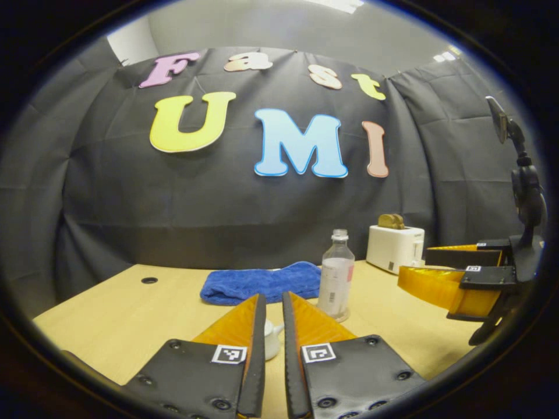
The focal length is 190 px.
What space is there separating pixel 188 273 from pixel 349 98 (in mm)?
1158

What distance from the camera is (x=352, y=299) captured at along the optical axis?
1.311ft

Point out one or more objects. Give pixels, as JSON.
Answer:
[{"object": "teapot", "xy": [270, 340]}]

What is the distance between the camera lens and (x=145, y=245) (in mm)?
570

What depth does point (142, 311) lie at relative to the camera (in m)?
0.283

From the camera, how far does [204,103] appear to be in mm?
619

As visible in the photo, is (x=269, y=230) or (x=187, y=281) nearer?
(x=187, y=281)

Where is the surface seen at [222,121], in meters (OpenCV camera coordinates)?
(-0.215, -0.388, 0.625)

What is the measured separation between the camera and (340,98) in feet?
2.442

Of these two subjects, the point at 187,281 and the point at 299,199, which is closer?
the point at 187,281

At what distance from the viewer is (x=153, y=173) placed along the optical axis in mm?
569

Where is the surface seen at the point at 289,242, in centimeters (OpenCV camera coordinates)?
(3.7, 14.1, 69.2)

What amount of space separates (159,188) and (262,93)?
624 millimetres

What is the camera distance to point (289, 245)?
693 mm

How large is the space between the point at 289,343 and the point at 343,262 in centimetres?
26.8

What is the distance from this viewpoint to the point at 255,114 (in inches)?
26.21

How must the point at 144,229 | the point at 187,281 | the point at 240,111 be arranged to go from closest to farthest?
the point at 187,281, the point at 144,229, the point at 240,111

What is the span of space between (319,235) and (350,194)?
0.772 ft
